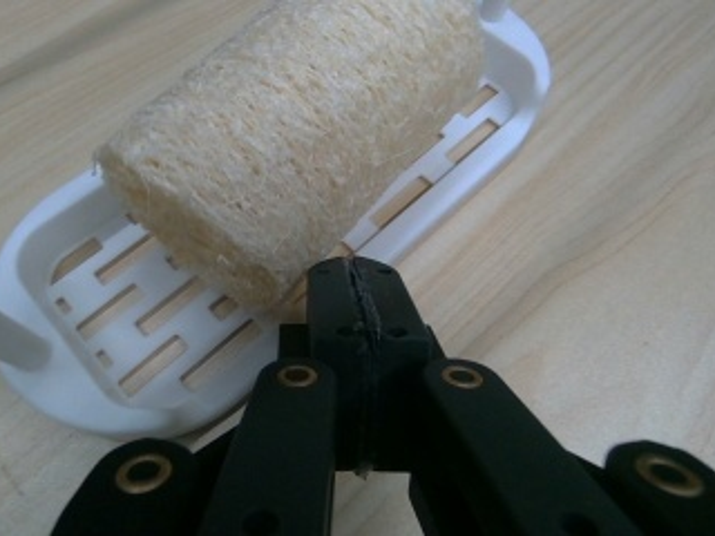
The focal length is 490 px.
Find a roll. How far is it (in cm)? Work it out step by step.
Pixel: (313, 135)
Endpoints: (225, 43), (387, 184)
Size in pixels = sqrt((387 - 225)^2 + (184 - 43)^2) = 215 px
True size ≈ 4.5 cm
Depth = focal length * true size / size in pixels = 490 * 4.5 / 215 = 10.3 cm
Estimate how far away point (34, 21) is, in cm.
16.2
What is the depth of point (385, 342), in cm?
7.4
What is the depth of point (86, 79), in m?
0.153
